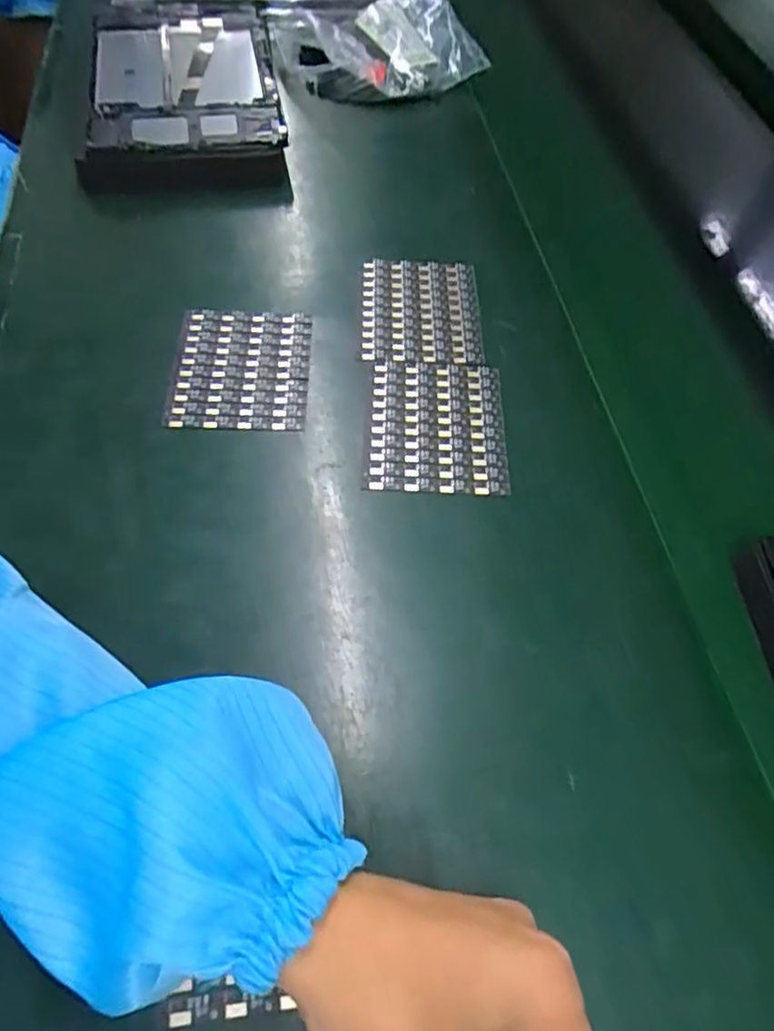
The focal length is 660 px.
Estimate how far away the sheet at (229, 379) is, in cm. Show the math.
Opposite edges: (173, 371), (309, 371)
Physical size: about 8.8 cm
Size in pixels = 309 - 173 = 136 px
Depth = focal length * physical size / size in pixels = 660 * 8.8 / 136 = 42.7 cm
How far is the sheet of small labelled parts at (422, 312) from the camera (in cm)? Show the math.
Opposite edges: (361, 312), (479, 312)
Physical size: about 8.3 cm
Size in pixels = 479 - 361 = 118 px
Depth = focal length * physical size / size in pixels = 660 * 8.3 / 118 = 46.4 cm
